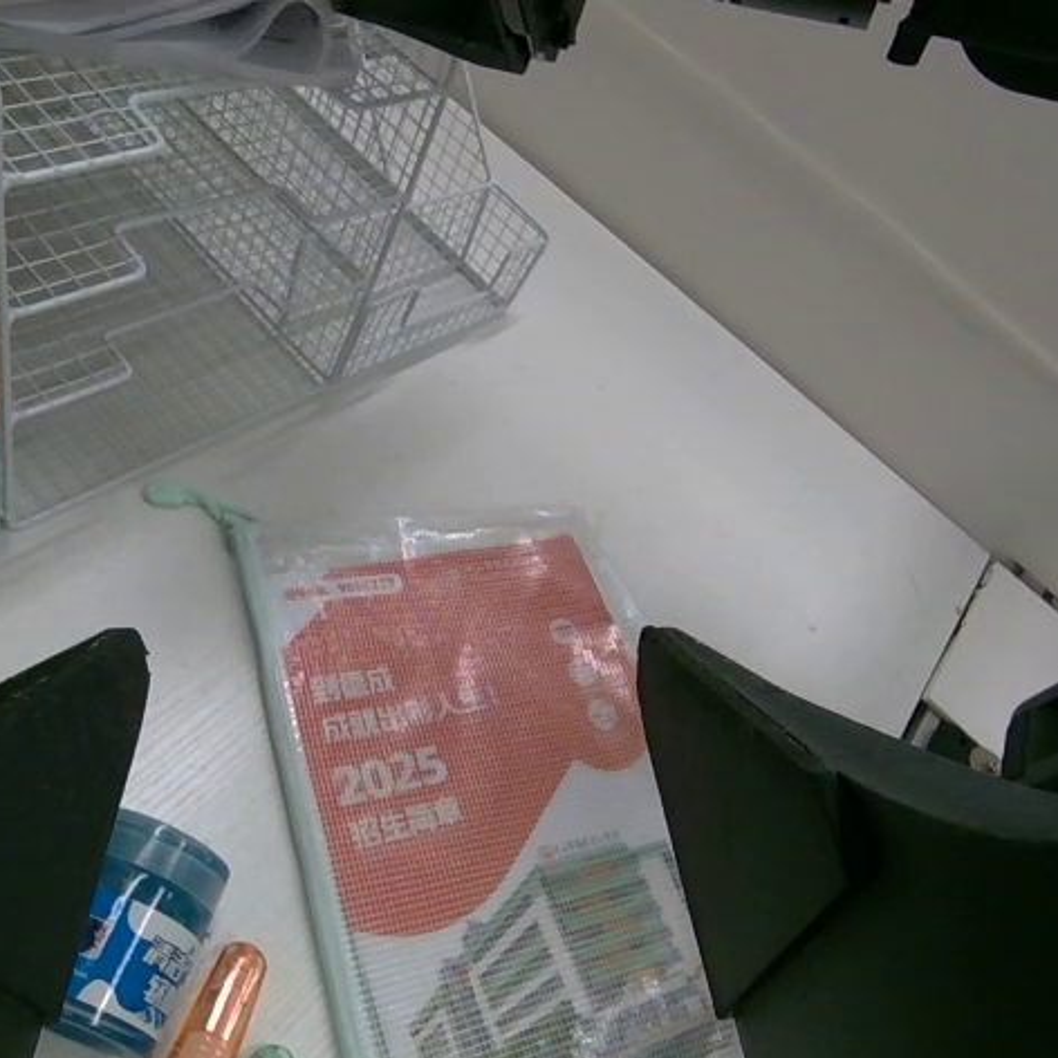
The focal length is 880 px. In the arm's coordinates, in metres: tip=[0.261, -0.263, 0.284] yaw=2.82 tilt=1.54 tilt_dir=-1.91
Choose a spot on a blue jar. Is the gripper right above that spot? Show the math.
Blue jar: pixel (160, 884)
Spot straight below the gripper: (193, 973)
Gap right in the image ≈ -0.022 m
Gap up in the image ≈ 0.018 m
Image right, in the arm's axes = (cos(yaw), sin(yaw)) = (cos(2.82), sin(2.82)) = (-0.949, 0.316)
Image up, in the arm's axes = (-sin(yaw), cos(yaw)) = (-0.316, -0.949)
Move = gap right * image right + gap up * image up = -0.022 * (-0.949, 0.316) + 0.018 * (-0.316, -0.949) = (0.015, -0.024) m
New position = tip + move = (0.261, -0.263) + (0.015, -0.024) = (0.276, -0.287) m
Distance to move = sqrt(0.015^2 + (-0.024)^2) = 0.028 m
Lined up (within 0.02 m)? 0.028 >= 0.02, so no
